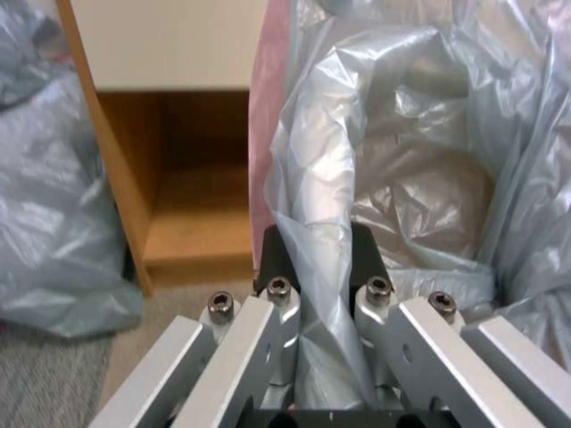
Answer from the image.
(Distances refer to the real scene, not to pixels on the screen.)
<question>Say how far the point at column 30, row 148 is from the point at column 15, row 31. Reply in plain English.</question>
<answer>Measured in 3D, the distance from the point at column 30, row 148 to the point at column 15, row 31 is 38.2 cm.</answer>
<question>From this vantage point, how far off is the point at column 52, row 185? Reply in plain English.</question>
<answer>In camera coordinates, the point at column 52, row 185 has a depth of 38.5 cm.</answer>
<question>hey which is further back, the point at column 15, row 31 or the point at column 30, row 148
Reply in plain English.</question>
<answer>Of the point at column 15, row 31 and the point at column 30, row 148, the one farther from the camera is the point at column 15, row 31.</answer>
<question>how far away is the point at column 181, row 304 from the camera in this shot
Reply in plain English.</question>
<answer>In this image, the depth of the point at column 181, row 304 is roughly 47.6 cm.</answer>
